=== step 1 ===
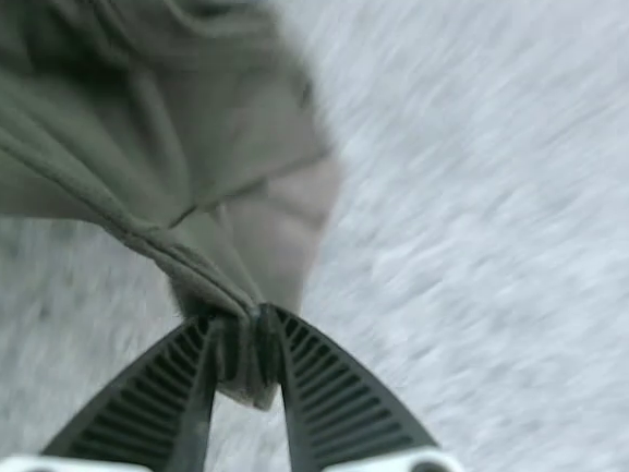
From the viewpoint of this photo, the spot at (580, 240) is 25 centimeters away.
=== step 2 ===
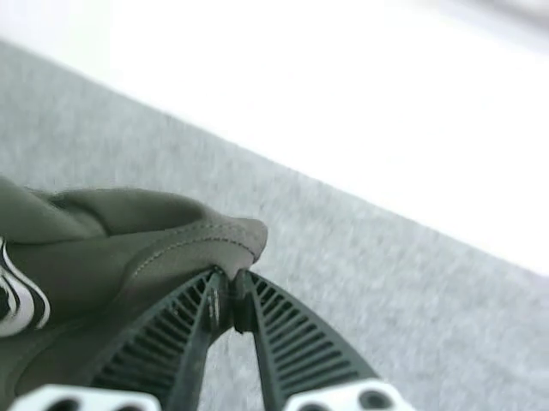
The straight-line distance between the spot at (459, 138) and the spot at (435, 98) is 5 centimeters.
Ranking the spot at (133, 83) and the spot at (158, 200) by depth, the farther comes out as the spot at (133, 83).
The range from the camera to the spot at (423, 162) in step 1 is 24 centimeters.
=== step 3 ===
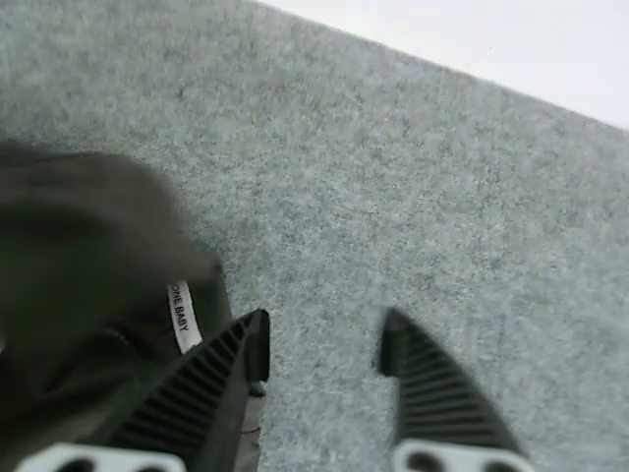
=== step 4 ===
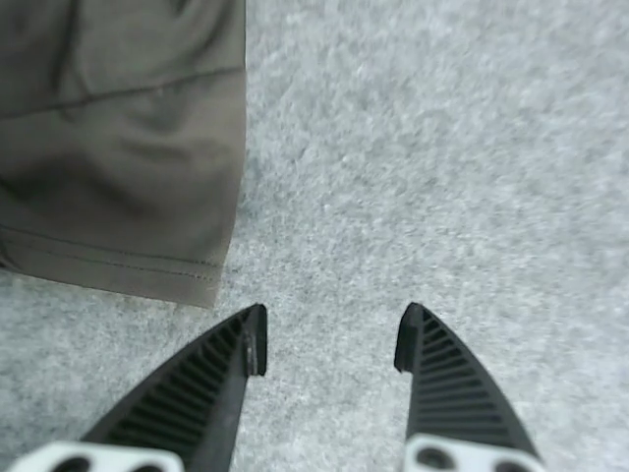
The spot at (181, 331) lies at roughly 20 centimeters from the camera.
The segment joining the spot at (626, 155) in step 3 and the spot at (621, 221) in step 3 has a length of 6 centimeters.
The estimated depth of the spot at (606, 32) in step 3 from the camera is 28 centimeters.
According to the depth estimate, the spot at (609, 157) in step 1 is 26 centimeters from the camera.
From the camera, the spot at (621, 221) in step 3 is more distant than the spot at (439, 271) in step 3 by 4 centimeters.
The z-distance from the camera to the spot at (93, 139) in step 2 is 46 centimeters.
